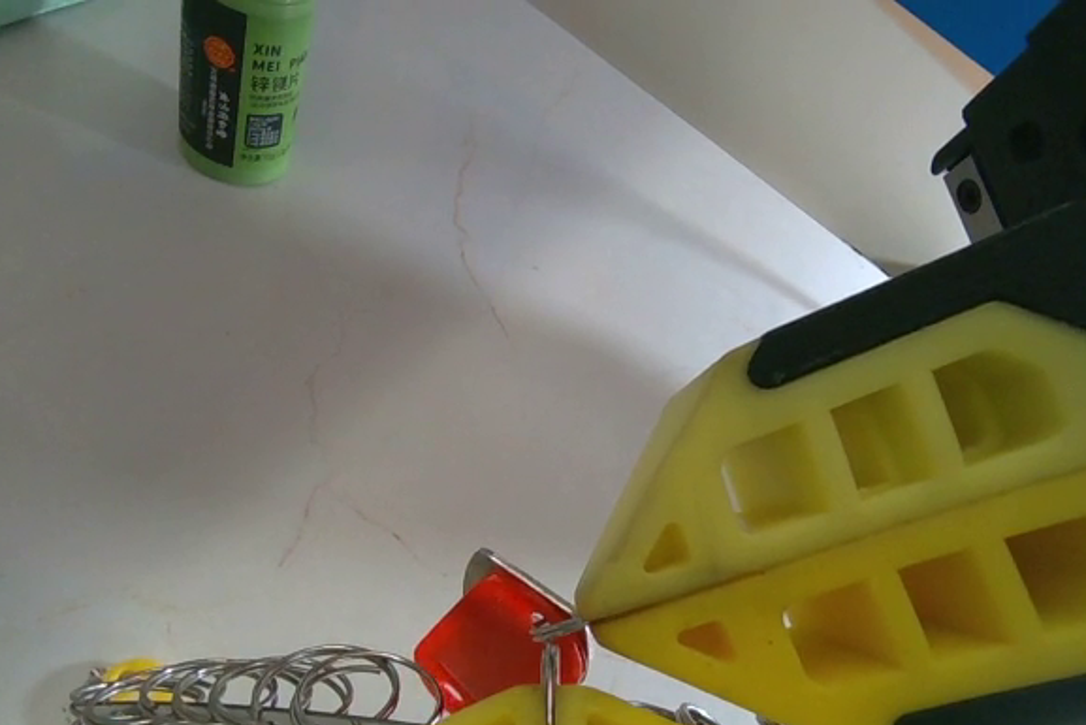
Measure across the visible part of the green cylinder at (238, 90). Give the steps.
True size ≈ 5.1 cm
Opposite edges: (179, 89), (300, 93)
Size in the image = √((300 − 179)² + (93 − 89)²) = 121 px
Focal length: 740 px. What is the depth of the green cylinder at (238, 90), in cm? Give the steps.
Depth = focal length × true size / size in the image = 740 × 5.1 / 121 = 31.2 cm
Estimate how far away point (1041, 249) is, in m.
0.074
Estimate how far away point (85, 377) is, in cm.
26.5
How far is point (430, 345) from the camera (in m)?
0.341
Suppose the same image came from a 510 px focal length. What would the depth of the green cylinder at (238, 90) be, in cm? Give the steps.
Depth = focal length × true size / size in the image = 510 × 5.1 / 121 = 21.5 cm
